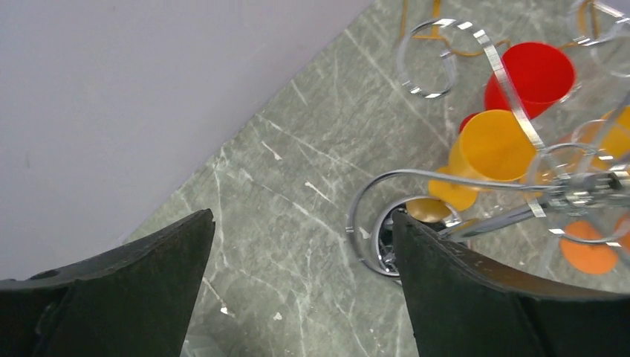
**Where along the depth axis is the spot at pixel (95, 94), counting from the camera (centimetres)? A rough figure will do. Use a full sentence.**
The z-distance from the camera to the spot at pixel (95, 94) is 35 centimetres.

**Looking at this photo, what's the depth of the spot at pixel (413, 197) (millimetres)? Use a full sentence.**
The depth of the spot at pixel (413, 197) is 502 millimetres.

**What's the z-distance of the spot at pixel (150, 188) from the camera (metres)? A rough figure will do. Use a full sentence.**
The camera sees the spot at pixel (150, 188) at a depth of 0.51 metres.

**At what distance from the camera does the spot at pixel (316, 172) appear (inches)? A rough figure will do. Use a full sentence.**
The spot at pixel (316, 172) appears at a camera distance of 21 inches.

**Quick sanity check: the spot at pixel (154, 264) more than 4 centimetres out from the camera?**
Yes.

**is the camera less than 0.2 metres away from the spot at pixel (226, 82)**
No.

